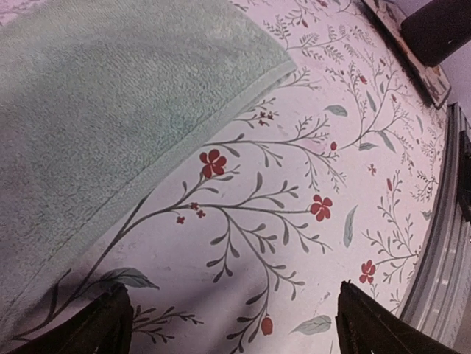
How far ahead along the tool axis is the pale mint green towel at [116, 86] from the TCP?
6.5cm

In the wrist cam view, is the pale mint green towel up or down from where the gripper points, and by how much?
up: 7.8cm

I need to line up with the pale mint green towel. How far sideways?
left: 6.3cm

